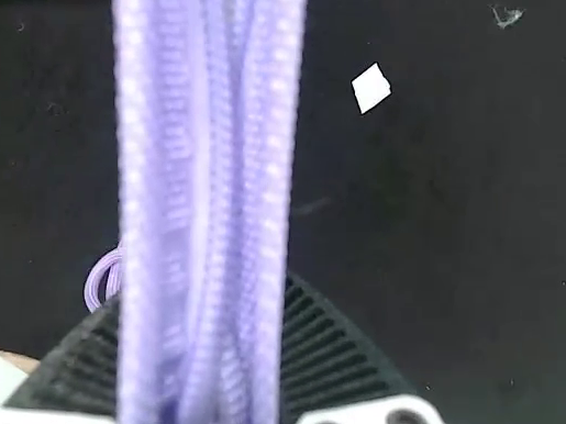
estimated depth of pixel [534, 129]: 0.355 m
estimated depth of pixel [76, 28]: 0.244 m
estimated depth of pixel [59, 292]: 0.257 m
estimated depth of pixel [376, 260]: 0.321 m
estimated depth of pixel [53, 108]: 0.245 m
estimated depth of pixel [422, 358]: 0.342 m
